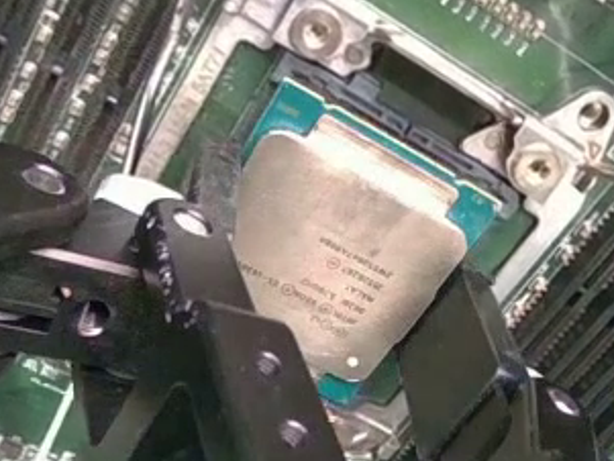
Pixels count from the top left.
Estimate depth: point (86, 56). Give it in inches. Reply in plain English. Point (86, 56) has a depth from the camera of 5.5 inches.
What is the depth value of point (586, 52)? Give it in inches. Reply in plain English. The estimated depth of point (586, 52) from the camera is 5.7 inches.
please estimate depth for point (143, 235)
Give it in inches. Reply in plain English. The distance between the lens and point (143, 235) is 4.3 inches.
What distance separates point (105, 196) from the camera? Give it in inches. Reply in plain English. The depth of point (105, 196) is 4.7 inches.
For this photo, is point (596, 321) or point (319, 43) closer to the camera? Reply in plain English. Of point (596, 321) and point (319, 43), the one in front from the camera's view is point (319, 43).
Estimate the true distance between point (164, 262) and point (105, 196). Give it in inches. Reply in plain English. From point (164, 262) to point (105, 196) it is 1.0 inches.
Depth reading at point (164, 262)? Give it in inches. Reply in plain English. Along the camera's viewing axis, point (164, 262) is 4.0 inches out.
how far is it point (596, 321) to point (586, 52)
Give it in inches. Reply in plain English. Straight-line distance, point (596, 321) to point (586, 52): 2.2 inches.
